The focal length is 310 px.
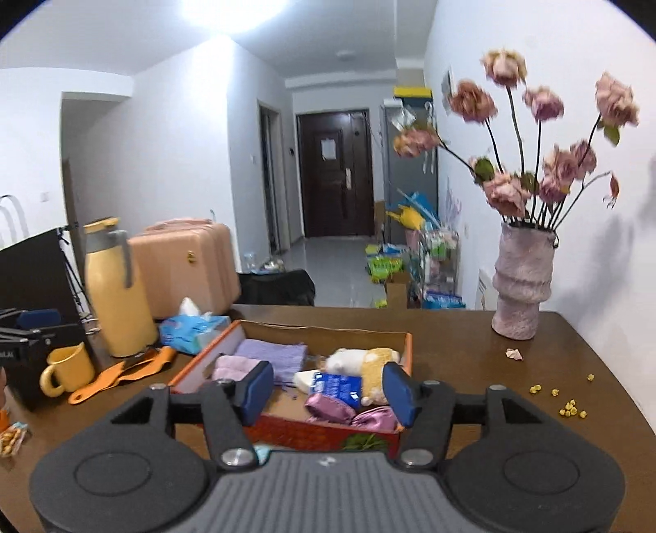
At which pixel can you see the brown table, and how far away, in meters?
[471,369], 0.499 meters

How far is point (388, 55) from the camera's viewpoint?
293.4 centimetres

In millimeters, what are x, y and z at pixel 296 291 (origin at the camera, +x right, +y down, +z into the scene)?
(-154, -20, 1390)

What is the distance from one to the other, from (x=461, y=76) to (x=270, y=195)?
2.93 m

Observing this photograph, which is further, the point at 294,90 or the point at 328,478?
the point at 294,90

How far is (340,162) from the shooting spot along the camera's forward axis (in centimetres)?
452.4

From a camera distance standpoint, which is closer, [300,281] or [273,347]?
[273,347]

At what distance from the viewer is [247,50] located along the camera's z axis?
255.9cm

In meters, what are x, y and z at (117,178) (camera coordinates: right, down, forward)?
(-2.572, -1.427, 2.837)

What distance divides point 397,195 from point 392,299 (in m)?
1.26

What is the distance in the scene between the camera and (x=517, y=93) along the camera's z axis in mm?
765

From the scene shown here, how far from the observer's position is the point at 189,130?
2533 mm

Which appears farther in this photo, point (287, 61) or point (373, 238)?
point (373, 238)

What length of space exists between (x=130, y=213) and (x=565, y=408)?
13.093ft

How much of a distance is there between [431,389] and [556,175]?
0.47 meters

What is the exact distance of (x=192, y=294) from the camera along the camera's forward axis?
684 mm

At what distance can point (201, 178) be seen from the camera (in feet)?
8.89

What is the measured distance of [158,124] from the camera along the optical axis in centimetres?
253.7

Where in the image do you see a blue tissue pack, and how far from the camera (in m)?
(338, 388), 0.433 m

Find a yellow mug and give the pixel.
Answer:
(67, 369)
